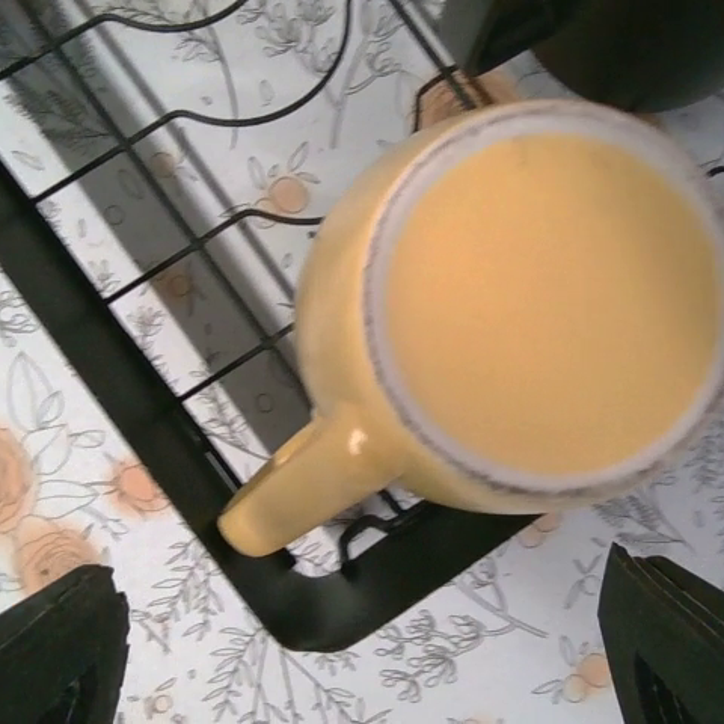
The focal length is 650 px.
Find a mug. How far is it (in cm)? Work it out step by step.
Position in the image: (524, 297)
Edges: (441, 123), (501, 512)
Size in the image = sqrt((501 - 441)^2 + (512 - 123)^2) = 394 px
Real size ≈ 5.6 cm
Distance from the camera = focal length * real size / size in the image = 650 * 5.6 / 394 = 9.2 cm
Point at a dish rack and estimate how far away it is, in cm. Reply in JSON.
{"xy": [320, 611], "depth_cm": 16.7}
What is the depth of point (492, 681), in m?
0.221
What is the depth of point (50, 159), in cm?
21.1
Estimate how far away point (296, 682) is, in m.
0.218
